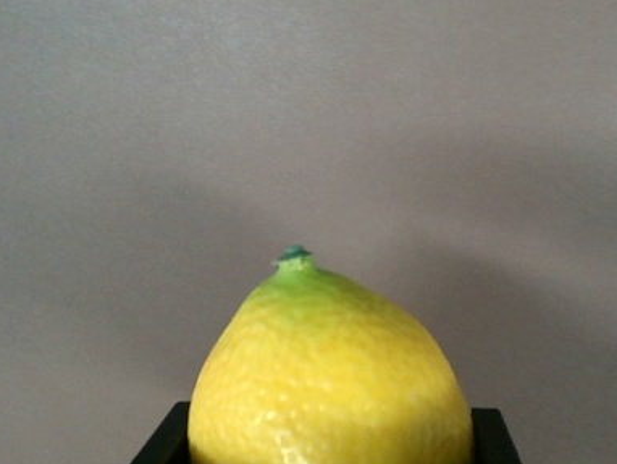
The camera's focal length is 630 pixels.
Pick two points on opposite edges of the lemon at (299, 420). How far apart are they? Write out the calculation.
True size ≈ 6.2 cm
Opposite edges: (189, 420), (470, 420)
Size in pixels = 470 - 189 = 281 px
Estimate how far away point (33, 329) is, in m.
0.255
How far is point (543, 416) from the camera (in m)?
0.247
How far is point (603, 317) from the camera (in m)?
0.239
